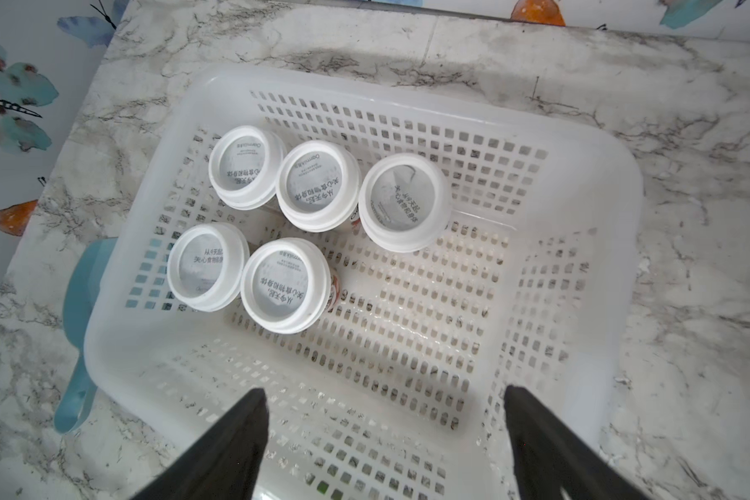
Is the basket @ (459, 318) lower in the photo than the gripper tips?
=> no
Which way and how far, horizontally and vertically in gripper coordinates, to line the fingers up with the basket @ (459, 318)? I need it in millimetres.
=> 73 millimetres to the right, then 85 millimetres down
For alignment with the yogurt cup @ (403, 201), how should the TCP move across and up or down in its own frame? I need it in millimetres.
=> 16 millimetres to the right, then 23 millimetres up
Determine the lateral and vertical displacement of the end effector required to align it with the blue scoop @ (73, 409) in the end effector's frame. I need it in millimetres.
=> 320 millimetres to the left, then 185 millimetres down
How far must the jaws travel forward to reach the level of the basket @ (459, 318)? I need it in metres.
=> 0.144 metres
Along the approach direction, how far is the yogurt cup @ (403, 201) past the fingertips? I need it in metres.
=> 0.136 metres
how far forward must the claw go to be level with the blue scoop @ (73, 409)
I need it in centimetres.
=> 12.6 centimetres
